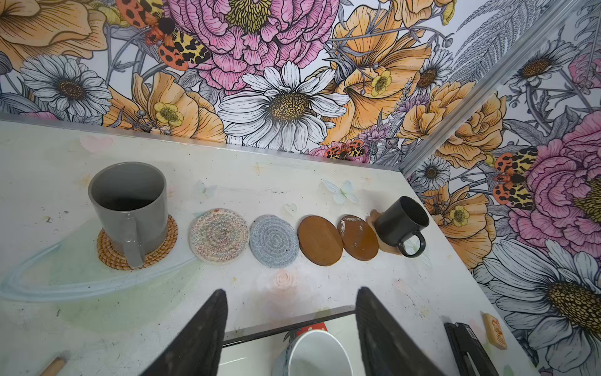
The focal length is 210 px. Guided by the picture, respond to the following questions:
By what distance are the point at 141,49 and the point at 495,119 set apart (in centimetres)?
91.9

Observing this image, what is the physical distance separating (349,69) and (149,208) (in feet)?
1.642

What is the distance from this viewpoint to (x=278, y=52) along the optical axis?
0.456 meters

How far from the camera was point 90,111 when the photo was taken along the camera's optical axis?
0.456m

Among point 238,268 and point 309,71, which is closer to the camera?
point 238,268

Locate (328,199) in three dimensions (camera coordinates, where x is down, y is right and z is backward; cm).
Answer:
(4.5, 9.6, -57.7)

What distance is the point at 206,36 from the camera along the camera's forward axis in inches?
16.04

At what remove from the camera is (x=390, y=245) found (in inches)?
21.39

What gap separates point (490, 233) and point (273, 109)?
2.351ft

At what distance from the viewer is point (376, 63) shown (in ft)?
1.727

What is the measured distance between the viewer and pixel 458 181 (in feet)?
2.327

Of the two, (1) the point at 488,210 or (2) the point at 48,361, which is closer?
(2) the point at 48,361

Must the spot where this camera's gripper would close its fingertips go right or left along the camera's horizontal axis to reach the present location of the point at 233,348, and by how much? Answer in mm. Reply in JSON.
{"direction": "left", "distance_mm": 81}

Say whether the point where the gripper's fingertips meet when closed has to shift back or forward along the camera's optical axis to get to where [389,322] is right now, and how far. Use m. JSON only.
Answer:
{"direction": "back", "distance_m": 0.022}

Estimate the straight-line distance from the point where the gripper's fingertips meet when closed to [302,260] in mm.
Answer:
353

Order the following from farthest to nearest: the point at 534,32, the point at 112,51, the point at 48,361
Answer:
1. the point at 534,32
2. the point at 112,51
3. the point at 48,361

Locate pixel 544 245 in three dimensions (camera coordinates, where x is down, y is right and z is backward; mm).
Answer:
(150, 628, -527)

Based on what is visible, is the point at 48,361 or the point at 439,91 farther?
the point at 439,91

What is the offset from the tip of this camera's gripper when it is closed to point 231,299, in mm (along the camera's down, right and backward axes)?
(128, -99, -247)

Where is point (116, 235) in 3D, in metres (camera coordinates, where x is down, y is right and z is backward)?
(0.067, -0.234, -0.281)

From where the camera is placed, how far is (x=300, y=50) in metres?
0.464

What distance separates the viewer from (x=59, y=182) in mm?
358

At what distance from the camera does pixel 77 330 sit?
0.260 meters

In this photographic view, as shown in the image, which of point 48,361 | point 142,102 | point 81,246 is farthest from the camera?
point 142,102

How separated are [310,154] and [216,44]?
1.288ft

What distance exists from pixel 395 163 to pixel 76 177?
37.02 inches

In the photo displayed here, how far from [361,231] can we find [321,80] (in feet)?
1.196
